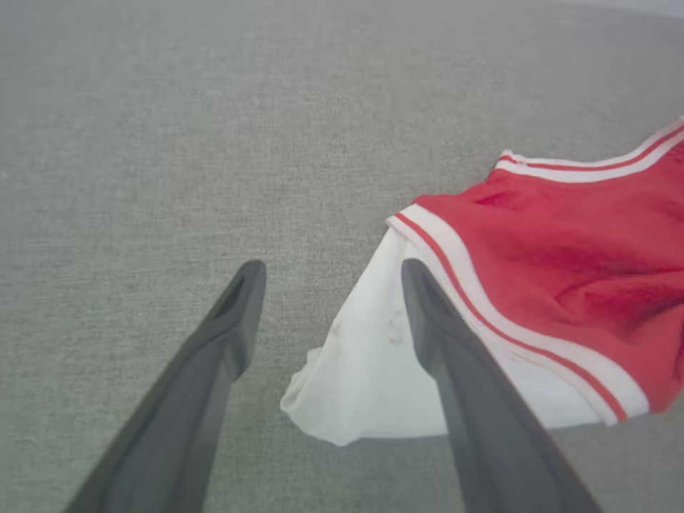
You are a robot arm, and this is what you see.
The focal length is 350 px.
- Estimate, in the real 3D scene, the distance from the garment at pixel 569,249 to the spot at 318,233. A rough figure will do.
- Around 12 centimetres
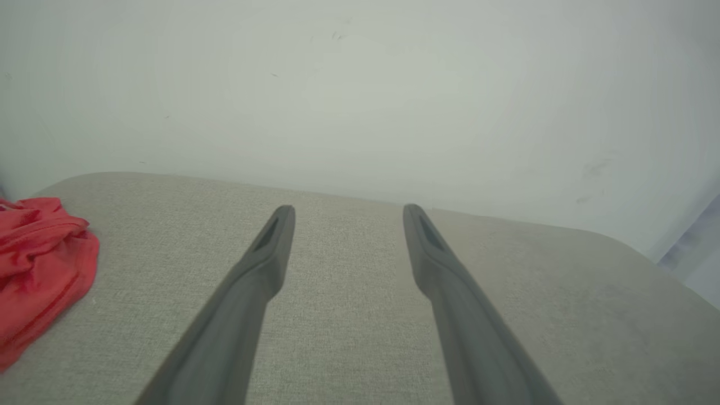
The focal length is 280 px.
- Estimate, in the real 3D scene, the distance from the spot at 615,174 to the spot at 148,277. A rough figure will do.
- Around 104 centimetres
